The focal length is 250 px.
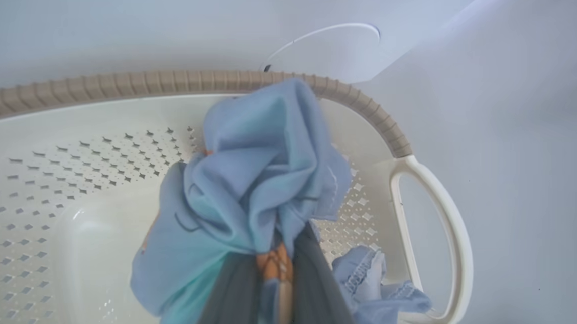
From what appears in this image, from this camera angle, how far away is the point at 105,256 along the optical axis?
0.22 metres

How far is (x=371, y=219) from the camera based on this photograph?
20.9 cm

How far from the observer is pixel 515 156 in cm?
41.0

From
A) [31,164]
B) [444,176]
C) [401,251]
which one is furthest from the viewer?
[444,176]

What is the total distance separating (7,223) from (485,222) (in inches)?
20.87

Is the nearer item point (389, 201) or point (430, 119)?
point (389, 201)

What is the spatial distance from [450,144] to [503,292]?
0.23m

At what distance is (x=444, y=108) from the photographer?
39.0 centimetres

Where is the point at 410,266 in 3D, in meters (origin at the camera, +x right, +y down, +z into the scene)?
(0.089, 0.076, 0.183)

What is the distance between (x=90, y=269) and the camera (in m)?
0.21

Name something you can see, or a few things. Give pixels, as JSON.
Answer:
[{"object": "clothes", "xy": [257, 172]}]

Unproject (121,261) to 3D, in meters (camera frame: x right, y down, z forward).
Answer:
(-0.159, 0.095, 0.228)

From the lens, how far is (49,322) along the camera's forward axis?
0.576 feet

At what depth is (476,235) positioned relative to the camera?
14.20 inches

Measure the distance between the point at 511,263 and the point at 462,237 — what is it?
13.42 inches

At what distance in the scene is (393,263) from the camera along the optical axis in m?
0.20

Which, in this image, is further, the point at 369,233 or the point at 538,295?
the point at 538,295

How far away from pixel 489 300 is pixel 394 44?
38.2cm
